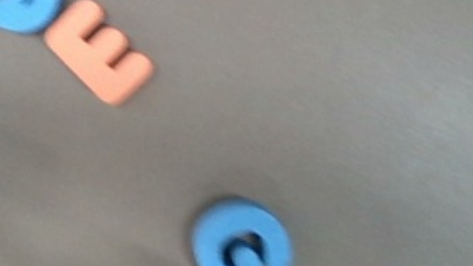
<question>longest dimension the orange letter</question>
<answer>It's about 34mm long.</answer>
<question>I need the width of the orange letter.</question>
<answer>My estimate is 20mm.</answer>
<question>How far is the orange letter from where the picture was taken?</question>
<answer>About 212mm from the camera.</answer>
